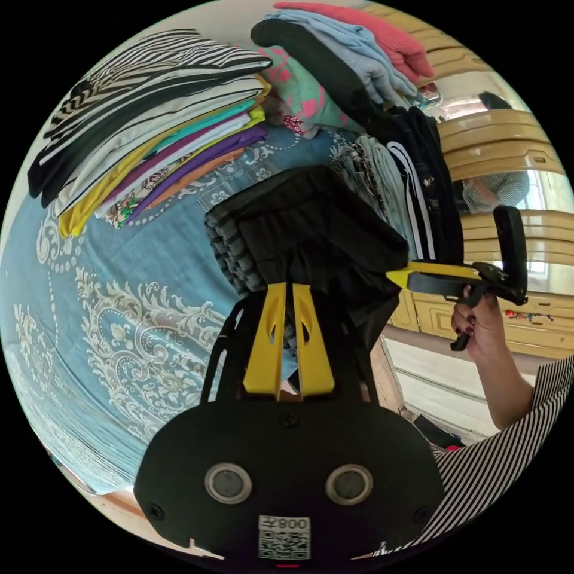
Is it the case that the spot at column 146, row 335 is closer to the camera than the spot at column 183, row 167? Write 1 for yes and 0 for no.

0

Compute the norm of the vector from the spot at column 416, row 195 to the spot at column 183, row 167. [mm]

589 mm.

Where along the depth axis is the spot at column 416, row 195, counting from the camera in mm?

334 mm.

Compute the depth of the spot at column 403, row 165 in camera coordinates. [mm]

300 mm.

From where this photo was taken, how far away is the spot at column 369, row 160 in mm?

356 mm.

